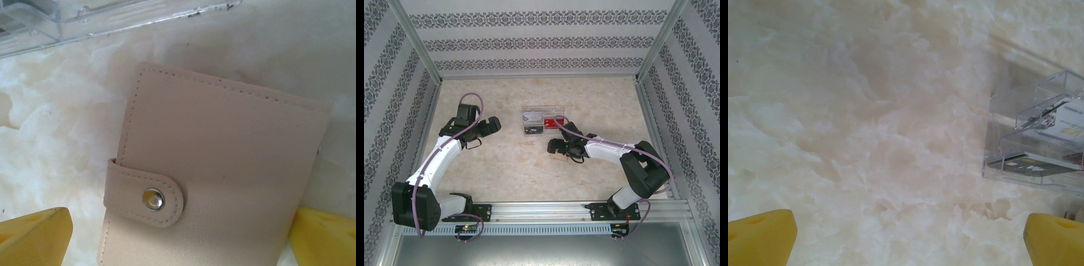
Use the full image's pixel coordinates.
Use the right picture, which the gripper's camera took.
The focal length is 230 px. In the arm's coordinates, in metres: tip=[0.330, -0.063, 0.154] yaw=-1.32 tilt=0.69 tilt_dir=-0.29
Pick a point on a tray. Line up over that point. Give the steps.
Tray: pixel (1042, 144)
Spot straight below the gripper: (852, 191)
Offset right in the picture ≈ 0.205 m
Offset up in the picture ≈ 0.052 m
Picture right, in the arm's axes = (cos(yaw), sin(yaw)) = (cos(-1.32), sin(-1.32)) = (0.248, -0.969)
Picture up, in the arm's axes = (-sin(yaw), cos(yaw)) = (0.969, 0.248)
Move = offset right · picture right + offset up · picture up = 0.205 · (0.248, -0.969) + 0.052 · (0.969, 0.248) = (0.101, -0.186) m
Target = tip + move = (0.330, -0.063) + (0.101, -0.186) = (0.431, -0.249) m
Length of the move = √(0.101² + (-0.186)²) = 0.212 m
Lined up before moving (within 0.02 m)? 0.212 ≥ 0.02, so no
